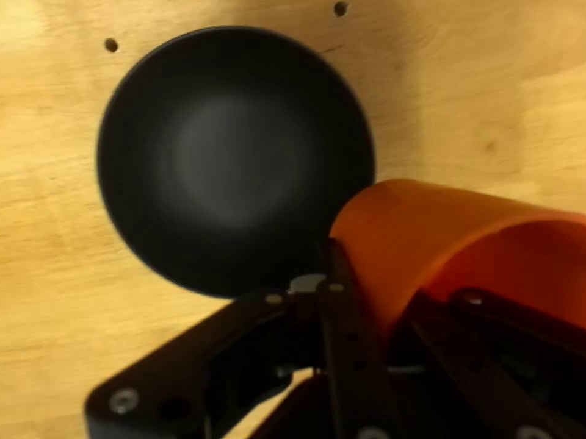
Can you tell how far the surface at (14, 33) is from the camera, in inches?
That's 11.8 inches.
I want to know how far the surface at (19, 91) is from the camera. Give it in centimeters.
That's 31.0 centimeters.
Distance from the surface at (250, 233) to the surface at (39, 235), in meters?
Best guess: 0.168 meters.
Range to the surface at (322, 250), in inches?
Maybe 6.3 inches.
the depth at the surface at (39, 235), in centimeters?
34.4 centimeters, roughly.
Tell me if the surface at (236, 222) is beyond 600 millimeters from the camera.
no
